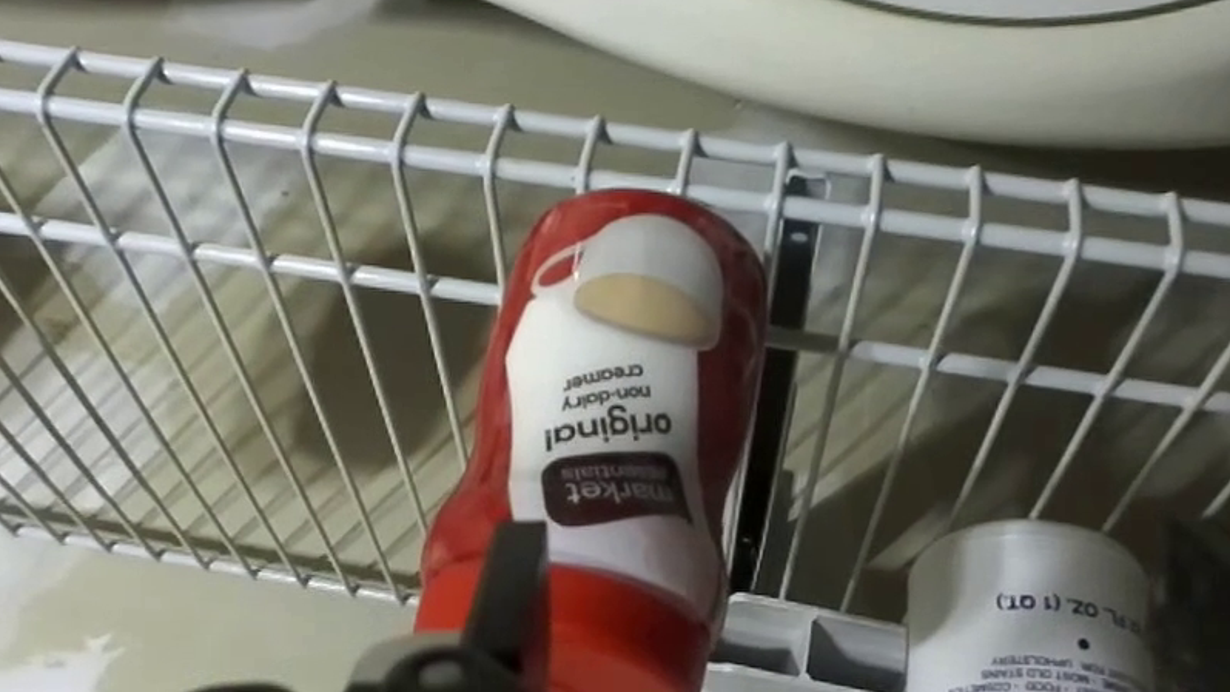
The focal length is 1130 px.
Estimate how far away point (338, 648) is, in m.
0.552
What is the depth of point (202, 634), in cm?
55.8
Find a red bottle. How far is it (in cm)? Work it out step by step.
Location: (620, 370)
Edges: (476, 415), (728, 486)
Size in pixels = sqrt((728 - 476)^2 + (486 - 415)^2) = 262 px
Actual size: about 6.2 cm
Distance = focal length * actual size / size in pixels = 1130 * 6.2 / 262 = 26.7 cm
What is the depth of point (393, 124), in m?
0.308
